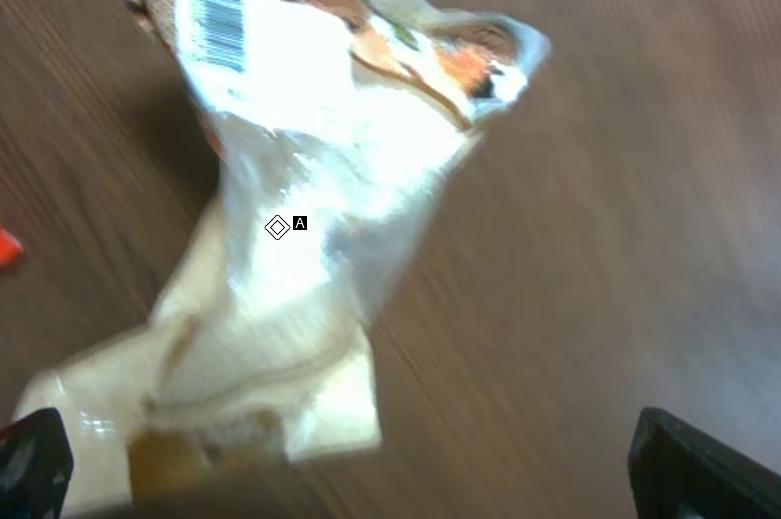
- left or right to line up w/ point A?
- Left.
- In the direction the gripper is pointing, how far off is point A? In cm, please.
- About 7 centimetres.
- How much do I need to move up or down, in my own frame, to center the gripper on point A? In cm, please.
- Up 1 centimetre.
